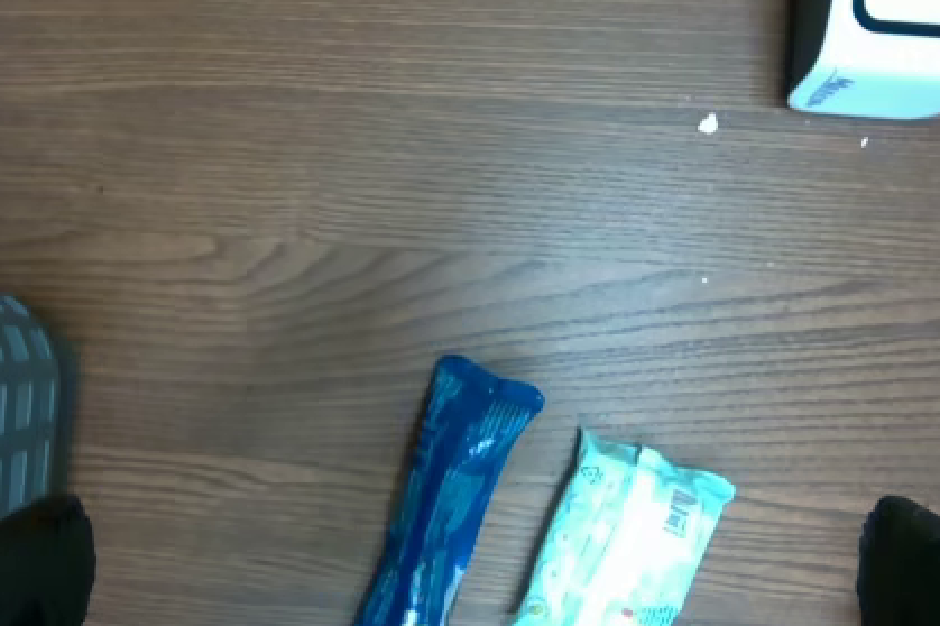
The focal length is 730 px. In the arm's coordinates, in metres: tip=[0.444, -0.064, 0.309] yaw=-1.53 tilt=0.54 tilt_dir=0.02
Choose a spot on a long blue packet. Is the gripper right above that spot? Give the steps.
Long blue packet: at (485, 409)
Spot straight below the gripper: (455, 391)
Gap right in the picture: about 0.015 m
Gap up in the picture: about -0.008 m
Picture right, in the arm's axes = (cos(yaw), sin(yaw)) = (cos(-1.53), sin(-1.53)) = (0.041, -0.999)
Picture up, in the arm's axes = (-sin(yaw), cos(yaw)) = (0.999, 0.041)
Move = gap right * picture right + gap up * picture up = 0.015 * (0.041, -0.999) + (-0.008) * (0.999, 0.041) = (-0.007, -0.015) m
Goal = tip + move = (0.444, -0.064) + (-0.007, -0.015) = (0.437, -0.079) m
Distance to move = sqrt((-0.007)^2 + (-0.015)^2) = 0.017 m
Lined up (within 0.02 m)? 0.017 < 0.02, so yes
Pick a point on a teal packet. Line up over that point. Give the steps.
Teal packet: at (638, 512)
Spot straight below the gripper: (455, 391)
Gap right in the picture: about 0.094 m
Gap up in the picture: about -0.060 m
Picture right, in the arm's axes = (cos(yaw), sin(yaw)) = (cos(-1.53), sin(-1.53)) = (0.041, -0.999)
Picture up, in the arm's axes = (-sin(yaw), cos(yaw)) = (0.999, 0.041)
Move = gap right * picture right + gap up * picture up = 0.094 * (0.041, -0.999) + (-0.060) * (0.999, 0.041) = (-0.056, -0.096) m
Goal = tip + move = (0.444, -0.064) + (-0.056, -0.096) = (0.388, -0.160) m
Distance to move = sqrt((-0.056)^2 + (-0.096)^2) = 0.111 m
Lined up already (within 0.02 m)? 0.111 >= 0.02, so no
